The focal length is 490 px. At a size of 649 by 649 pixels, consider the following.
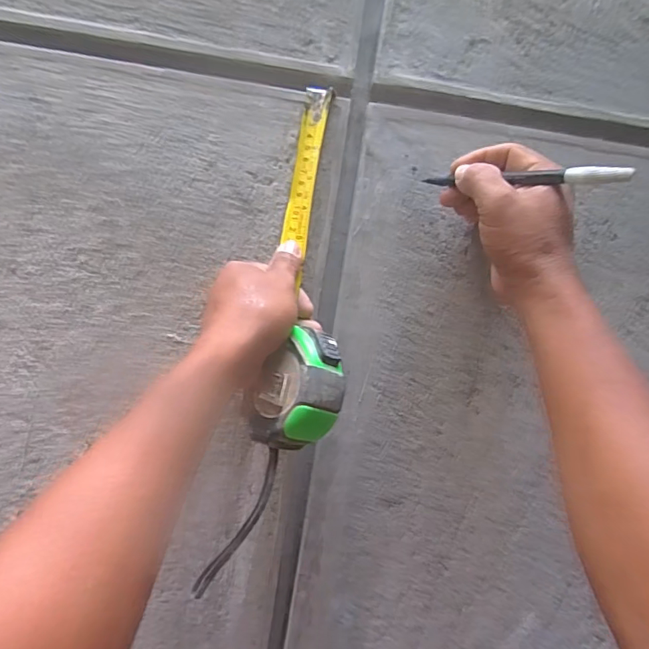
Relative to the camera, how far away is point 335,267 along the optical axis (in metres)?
0.433

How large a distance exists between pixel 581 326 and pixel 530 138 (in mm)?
207

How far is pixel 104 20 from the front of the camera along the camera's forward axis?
0.395 metres

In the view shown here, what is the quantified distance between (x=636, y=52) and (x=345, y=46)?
24.5 cm

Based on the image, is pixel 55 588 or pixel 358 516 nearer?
pixel 55 588

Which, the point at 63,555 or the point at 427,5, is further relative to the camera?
the point at 427,5

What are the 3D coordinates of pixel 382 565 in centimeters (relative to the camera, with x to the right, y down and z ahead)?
(5.2, 22.0, 44.9)

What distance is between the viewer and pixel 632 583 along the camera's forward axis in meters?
0.252

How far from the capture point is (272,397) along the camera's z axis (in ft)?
1.138

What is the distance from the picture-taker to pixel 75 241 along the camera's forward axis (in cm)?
40.4

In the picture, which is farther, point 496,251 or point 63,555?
point 496,251

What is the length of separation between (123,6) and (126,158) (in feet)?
0.397

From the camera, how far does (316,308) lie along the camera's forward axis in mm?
433

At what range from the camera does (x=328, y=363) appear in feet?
1.134

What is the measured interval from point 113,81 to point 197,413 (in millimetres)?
295

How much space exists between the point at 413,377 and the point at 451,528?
0.474 ft

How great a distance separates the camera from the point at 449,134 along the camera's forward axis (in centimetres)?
43.4

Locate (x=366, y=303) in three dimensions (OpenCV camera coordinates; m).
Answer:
(0.035, -0.018, 0.433)

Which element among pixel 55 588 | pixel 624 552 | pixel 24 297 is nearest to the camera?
pixel 55 588

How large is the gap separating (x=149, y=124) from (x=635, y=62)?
1.352 feet

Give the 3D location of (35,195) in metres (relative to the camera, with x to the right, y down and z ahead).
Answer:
(-0.243, -0.108, 0.398)

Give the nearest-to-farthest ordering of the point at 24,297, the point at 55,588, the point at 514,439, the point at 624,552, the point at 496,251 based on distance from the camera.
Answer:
the point at 55,588, the point at 624,552, the point at 496,251, the point at 24,297, the point at 514,439

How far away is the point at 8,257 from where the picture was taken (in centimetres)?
39.7
